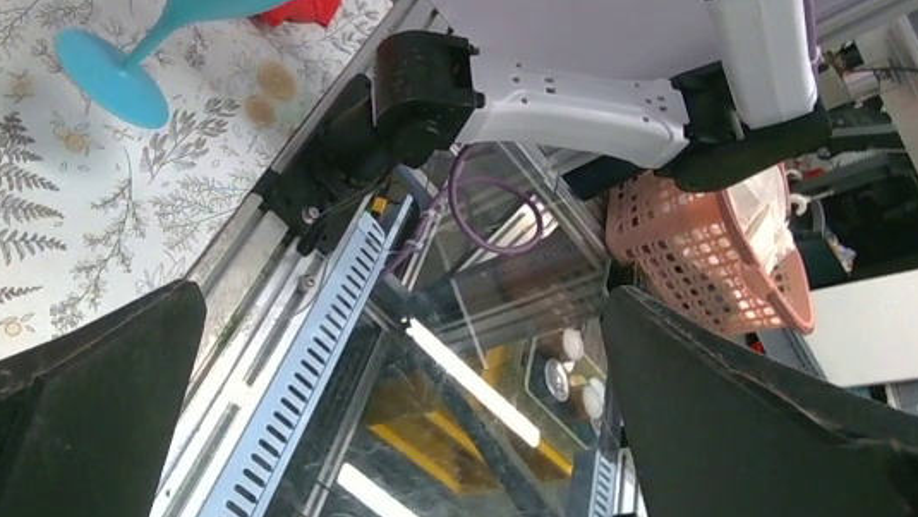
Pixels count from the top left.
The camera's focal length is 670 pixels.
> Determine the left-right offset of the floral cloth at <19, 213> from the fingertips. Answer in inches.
8.7 to the left
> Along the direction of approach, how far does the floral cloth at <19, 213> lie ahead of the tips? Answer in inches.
6.4
